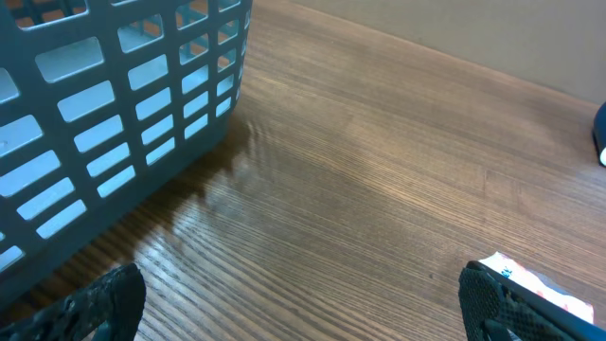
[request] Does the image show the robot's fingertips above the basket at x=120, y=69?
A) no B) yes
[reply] A)
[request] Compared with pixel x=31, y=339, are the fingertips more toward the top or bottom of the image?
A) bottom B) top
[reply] B)
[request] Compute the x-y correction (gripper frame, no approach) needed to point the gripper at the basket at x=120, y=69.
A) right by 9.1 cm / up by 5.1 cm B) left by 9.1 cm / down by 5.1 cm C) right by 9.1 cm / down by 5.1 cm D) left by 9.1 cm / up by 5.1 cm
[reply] D)
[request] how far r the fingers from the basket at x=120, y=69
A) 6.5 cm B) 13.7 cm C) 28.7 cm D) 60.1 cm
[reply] B)
